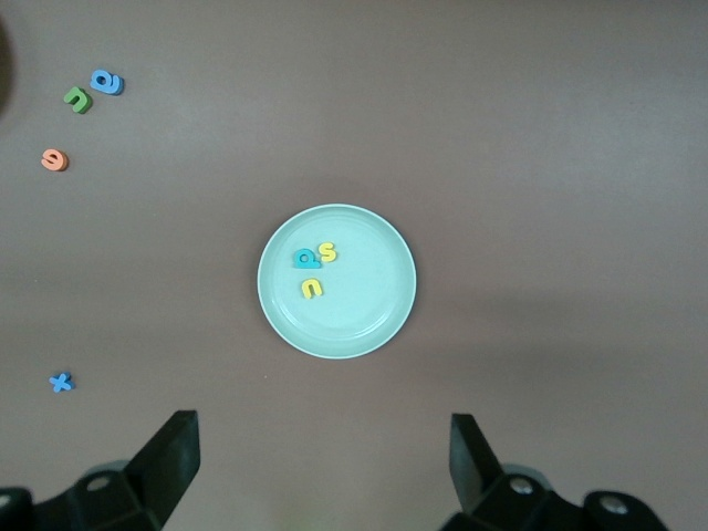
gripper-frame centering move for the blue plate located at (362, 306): 2.2 centimetres to the right, 3.8 centimetres down
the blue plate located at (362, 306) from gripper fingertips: 39.9 centimetres
